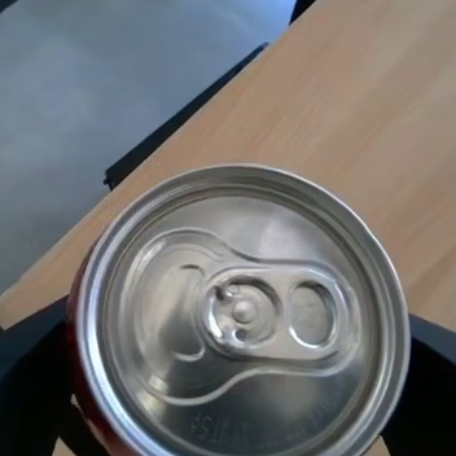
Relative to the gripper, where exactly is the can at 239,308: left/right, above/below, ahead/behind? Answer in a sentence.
Travel 2 millimetres to the right, 18 millimetres up and 30 millimetres back.
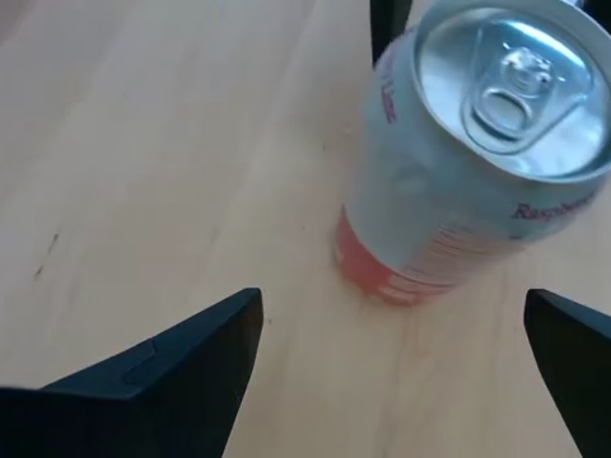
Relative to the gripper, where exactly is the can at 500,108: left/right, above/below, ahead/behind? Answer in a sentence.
Travel 25 millimetres to the right, 50 millimetres up and 6 millimetres forward.
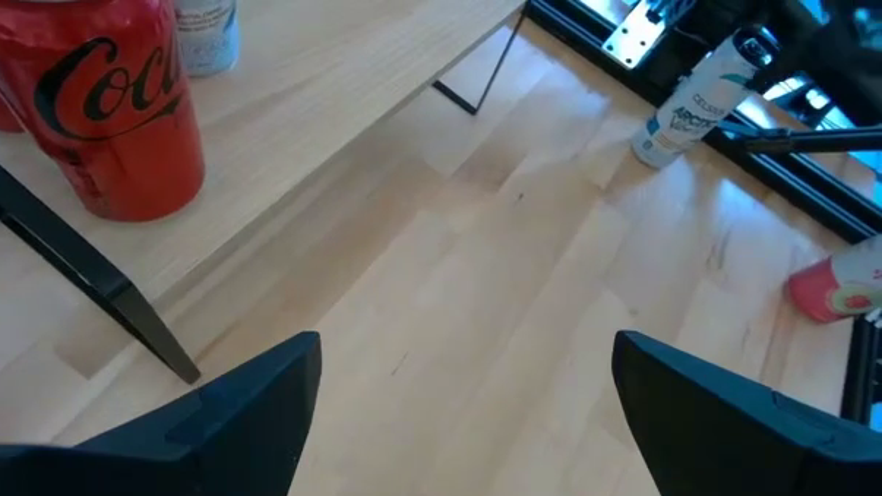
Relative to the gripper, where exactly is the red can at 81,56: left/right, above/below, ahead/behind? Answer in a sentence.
Travel 120 millimetres to the left, 68 millimetres up and 70 millimetres forward.
